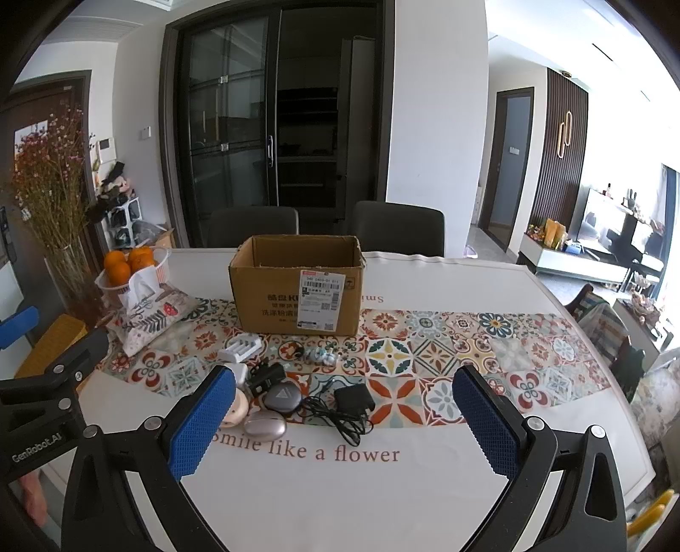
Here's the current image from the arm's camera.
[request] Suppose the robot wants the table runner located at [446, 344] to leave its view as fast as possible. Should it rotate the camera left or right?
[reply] left
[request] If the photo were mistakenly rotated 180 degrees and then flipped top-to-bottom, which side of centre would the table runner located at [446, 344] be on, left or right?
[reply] left
